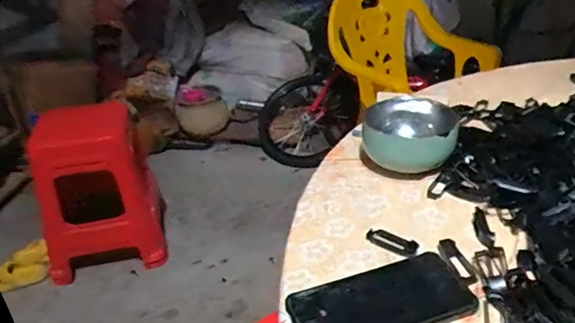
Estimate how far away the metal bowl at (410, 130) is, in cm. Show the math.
Edges: (361, 133), (458, 133)
True size ≈ 13.5 cm
Apparent size = 458 − 361 = 97 px
Focal length ≈ 460 px
Distance = focal length × true size ÷ apparent size = 460 × 13.5 ÷ 97 = 64.0 cm
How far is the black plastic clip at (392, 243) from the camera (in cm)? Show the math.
Edges: (366, 233), (417, 251)
True size ≈ 5.8 cm
Apparent size = √((417 − 366)² + (251 − 233)²) = 54 px
Distance = focal length × true size ÷ apparent size = 460 × 5.8 ÷ 54 = 49.4 cm
